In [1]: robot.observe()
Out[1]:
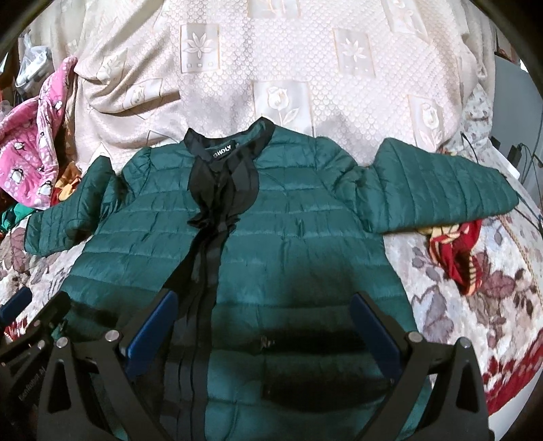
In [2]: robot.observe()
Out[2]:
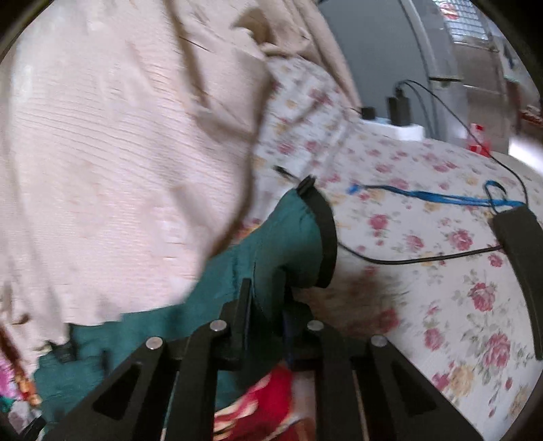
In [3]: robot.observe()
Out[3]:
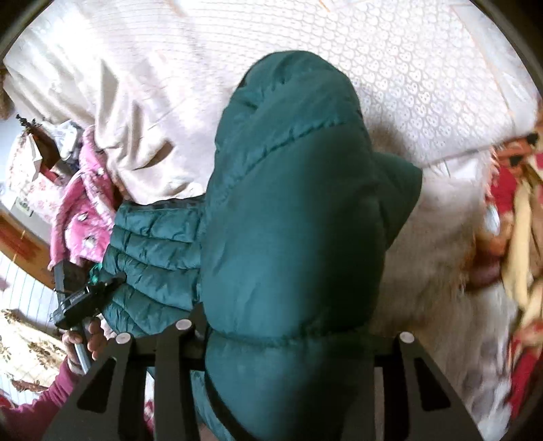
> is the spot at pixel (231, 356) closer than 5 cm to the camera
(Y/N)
N
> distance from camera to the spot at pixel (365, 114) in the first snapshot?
Looks like 31.5 cm.
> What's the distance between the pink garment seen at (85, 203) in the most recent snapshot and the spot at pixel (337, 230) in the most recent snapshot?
Approximately 88.4 cm.
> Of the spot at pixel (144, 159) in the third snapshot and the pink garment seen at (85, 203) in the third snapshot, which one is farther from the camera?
The pink garment seen at (85, 203) in the third snapshot sits farther back.
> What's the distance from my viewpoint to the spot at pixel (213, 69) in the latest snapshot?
23.0 cm from the camera.
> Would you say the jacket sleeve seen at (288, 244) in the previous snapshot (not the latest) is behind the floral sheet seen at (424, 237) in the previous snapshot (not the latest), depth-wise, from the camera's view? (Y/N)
N
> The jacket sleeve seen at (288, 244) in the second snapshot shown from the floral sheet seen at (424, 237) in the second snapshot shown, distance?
roughly 16.0 cm
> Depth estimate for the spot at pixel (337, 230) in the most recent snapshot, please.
It's 6.3 cm away.
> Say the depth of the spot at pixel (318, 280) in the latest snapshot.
The spot at pixel (318, 280) in the latest snapshot sits about 5.9 cm away.
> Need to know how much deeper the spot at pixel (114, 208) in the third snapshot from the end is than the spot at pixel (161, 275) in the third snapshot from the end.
Around 9.4 cm deeper.
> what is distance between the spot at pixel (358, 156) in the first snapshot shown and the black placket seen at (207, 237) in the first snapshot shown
Around 31.1 cm, point to point.
